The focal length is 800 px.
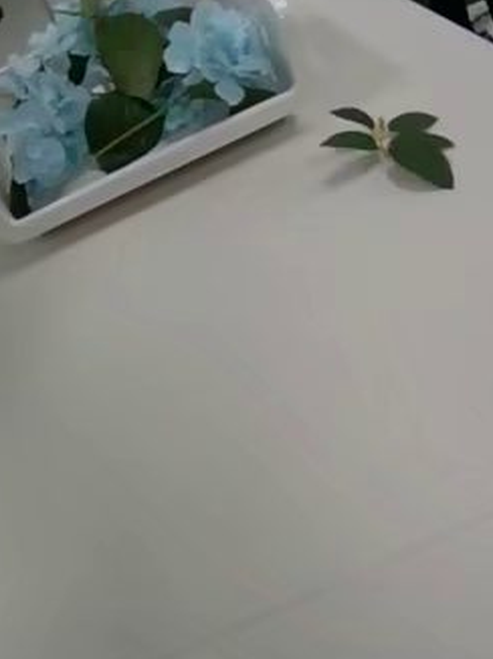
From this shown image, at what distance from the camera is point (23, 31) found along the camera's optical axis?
236.2 cm

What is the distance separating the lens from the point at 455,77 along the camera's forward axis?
31.54 inches

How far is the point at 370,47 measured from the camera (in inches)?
35.95

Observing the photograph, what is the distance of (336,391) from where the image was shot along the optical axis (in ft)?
1.81

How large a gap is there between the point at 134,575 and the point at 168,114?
1.787ft

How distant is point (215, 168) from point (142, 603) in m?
0.48

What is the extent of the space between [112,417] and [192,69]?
380 millimetres

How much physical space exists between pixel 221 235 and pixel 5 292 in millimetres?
233

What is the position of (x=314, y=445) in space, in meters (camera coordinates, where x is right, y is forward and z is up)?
(0.043, 0.524, -0.075)

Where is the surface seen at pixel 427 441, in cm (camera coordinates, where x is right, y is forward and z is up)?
(10.9, 49.9, -6.8)

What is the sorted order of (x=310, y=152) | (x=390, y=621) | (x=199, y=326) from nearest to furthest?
(x=390, y=621)
(x=199, y=326)
(x=310, y=152)

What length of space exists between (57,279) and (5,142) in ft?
0.54

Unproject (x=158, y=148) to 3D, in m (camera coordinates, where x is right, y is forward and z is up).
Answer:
(-0.099, 0.880, 0.203)

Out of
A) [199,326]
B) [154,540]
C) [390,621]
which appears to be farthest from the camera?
[199,326]

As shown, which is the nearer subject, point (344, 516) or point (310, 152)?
point (344, 516)

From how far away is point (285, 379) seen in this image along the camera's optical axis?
57.5 cm

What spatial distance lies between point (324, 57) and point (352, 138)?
246 mm

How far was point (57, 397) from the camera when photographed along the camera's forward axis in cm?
64.1

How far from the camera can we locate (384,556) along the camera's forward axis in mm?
452

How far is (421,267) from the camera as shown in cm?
61.5

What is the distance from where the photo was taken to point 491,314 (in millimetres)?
559

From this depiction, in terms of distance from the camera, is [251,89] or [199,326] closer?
[199,326]

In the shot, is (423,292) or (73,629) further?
(423,292)
